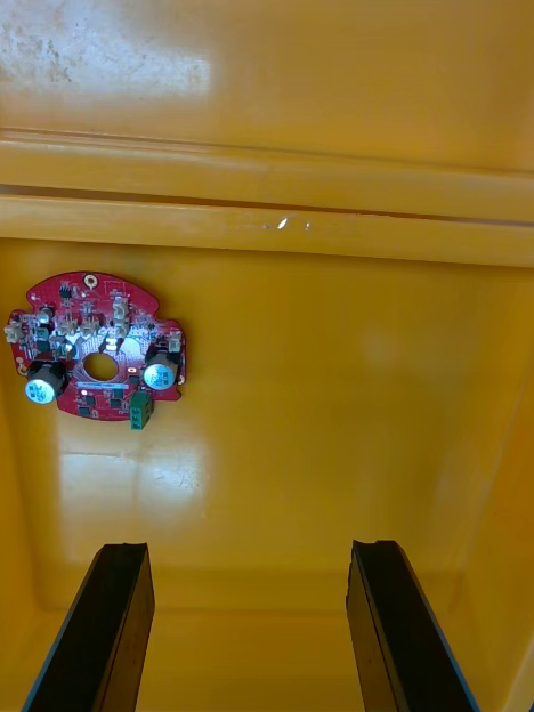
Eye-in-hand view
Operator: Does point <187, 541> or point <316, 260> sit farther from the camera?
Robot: point <187, 541>
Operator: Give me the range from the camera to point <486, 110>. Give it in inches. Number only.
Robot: 8.2
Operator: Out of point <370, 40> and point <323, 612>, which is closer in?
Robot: point <370, 40>
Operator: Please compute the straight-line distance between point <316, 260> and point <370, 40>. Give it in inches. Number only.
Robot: 3.9
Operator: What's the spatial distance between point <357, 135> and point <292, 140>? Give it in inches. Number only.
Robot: 1.2
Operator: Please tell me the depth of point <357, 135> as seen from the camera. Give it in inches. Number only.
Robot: 8.2
